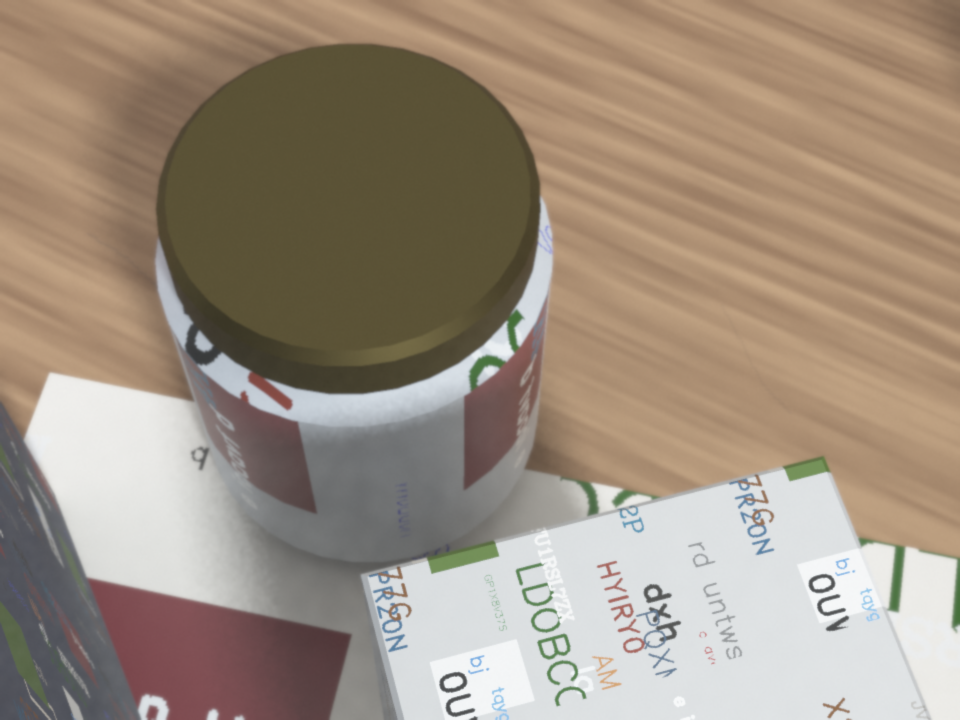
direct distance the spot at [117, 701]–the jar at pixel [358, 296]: 9.0 cm
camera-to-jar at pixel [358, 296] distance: 28.1 cm
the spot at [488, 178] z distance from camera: 29.3 cm
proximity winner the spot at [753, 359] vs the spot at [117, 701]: The spot at [117, 701]
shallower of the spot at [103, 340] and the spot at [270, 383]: The spot at [270, 383]
